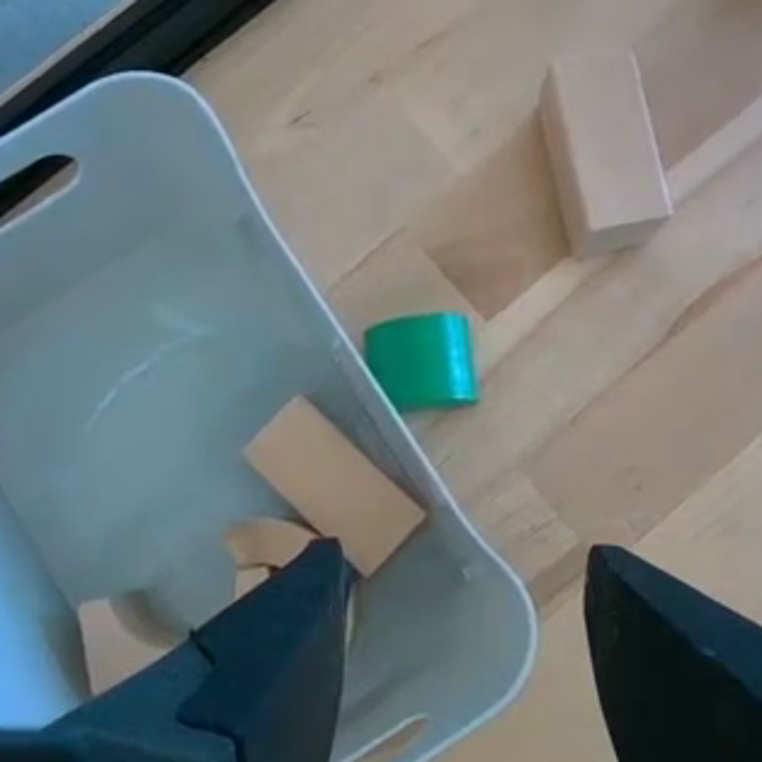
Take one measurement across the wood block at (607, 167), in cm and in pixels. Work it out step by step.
Real size ≈ 6.6 cm
Edges: (582, 57), (626, 246)
Apparent size = √((626 - 582)² + (246 - 57)²) = 194 px
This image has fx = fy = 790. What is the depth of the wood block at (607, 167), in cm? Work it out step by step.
Distance = focal length · real size / apparent size = 790 · 6.6 / 194 = 26.9 cm
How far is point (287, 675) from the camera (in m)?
0.070
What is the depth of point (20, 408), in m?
0.281
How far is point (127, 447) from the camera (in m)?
0.280
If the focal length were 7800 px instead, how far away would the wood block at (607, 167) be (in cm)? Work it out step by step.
Distance = focal length · real size / apparent size = 7800 · 6.6 / 194 = 265.4 cm
